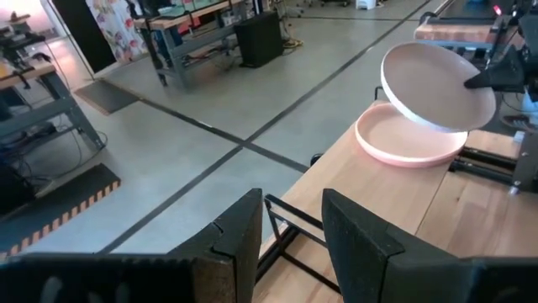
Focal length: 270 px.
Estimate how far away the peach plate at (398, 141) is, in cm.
47.4
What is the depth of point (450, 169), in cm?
63.9
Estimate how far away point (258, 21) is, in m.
3.531
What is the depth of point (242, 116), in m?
2.805
